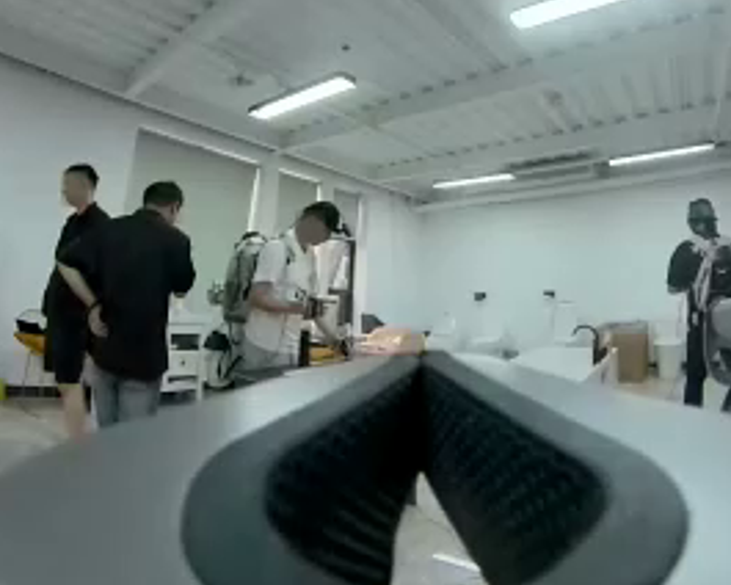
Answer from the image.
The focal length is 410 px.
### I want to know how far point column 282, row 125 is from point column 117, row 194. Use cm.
188 centimetres.

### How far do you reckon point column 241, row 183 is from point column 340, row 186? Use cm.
142 centimetres.

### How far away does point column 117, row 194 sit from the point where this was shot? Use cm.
351 centimetres.

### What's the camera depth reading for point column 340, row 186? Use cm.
549 centimetres.

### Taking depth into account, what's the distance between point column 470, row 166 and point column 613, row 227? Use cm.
205 centimetres.

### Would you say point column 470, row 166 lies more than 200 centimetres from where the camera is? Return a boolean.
True

